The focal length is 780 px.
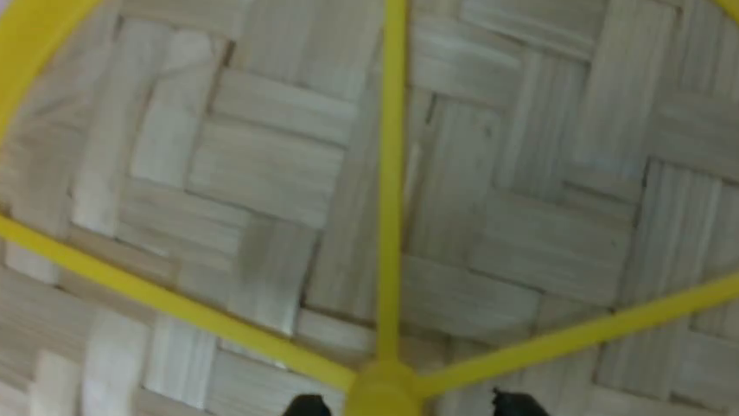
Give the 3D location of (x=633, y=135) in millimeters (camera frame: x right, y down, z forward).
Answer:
(51, -14, 152)

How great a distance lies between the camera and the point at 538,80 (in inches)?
6.09

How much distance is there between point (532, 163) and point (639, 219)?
23mm

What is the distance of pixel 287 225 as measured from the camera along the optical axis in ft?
0.528

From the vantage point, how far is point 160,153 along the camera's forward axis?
0.534 feet

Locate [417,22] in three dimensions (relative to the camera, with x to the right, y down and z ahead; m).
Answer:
(0.010, -0.036, 0.157)

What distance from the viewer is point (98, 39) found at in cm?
16.6

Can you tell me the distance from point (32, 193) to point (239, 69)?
5.1cm

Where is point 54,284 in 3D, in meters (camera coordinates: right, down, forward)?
(-0.066, 0.016, 0.167)

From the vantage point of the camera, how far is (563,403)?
152 mm

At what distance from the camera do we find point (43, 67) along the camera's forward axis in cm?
16.9

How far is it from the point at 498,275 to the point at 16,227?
101 mm

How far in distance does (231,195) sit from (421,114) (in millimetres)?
42

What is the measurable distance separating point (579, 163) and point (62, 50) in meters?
0.109

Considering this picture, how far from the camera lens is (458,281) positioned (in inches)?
6.16

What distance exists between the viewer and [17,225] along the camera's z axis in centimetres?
16.8

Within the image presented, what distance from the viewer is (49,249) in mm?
166
